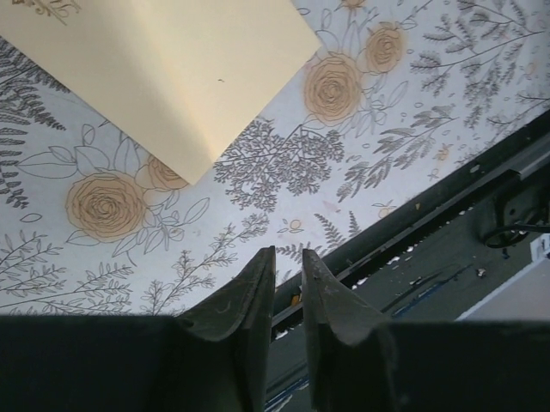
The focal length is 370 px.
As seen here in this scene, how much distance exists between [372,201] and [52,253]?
0.674 feet

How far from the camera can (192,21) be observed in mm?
185

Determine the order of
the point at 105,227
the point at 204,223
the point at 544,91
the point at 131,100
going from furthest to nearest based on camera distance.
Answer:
the point at 544,91, the point at 204,223, the point at 105,227, the point at 131,100

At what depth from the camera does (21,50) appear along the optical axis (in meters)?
0.166

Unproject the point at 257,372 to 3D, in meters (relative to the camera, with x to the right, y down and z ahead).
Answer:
(-0.004, 0.040, 0.089)

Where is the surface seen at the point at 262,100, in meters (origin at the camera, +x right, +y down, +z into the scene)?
(-0.007, -0.060, 0.211)

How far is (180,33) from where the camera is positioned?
0.607 ft

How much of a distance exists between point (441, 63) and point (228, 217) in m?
0.177

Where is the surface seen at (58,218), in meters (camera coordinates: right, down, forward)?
(-0.114, 0.007, 0.199)

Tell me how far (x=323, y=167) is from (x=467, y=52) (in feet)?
0.426

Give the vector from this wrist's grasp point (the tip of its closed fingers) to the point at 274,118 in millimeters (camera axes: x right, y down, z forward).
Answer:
(-5, -72, 71)

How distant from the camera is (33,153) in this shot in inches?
7.23

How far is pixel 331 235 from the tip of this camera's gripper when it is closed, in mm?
125

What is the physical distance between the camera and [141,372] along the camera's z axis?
0.032 m

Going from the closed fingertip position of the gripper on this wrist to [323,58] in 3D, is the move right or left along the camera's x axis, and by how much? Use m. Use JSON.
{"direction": "right", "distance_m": 0.024}

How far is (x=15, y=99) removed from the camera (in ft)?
0.567

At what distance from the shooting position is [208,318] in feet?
0.256

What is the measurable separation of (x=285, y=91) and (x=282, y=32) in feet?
0.104

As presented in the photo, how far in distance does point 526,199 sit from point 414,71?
0.177 metres

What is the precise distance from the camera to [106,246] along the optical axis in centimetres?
21.4

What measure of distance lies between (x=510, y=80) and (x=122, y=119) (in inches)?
10.88

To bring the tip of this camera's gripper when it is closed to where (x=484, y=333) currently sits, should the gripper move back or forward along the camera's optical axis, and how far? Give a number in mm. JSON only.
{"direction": "back", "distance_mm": 117}

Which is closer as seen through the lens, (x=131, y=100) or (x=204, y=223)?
(x=131, y=100)

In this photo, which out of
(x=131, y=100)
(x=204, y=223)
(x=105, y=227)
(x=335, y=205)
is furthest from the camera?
(x=335, y=205)

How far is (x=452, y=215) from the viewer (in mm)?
307

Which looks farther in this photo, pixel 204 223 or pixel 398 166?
pixel 398 166

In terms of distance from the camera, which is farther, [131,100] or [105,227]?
[105,227]
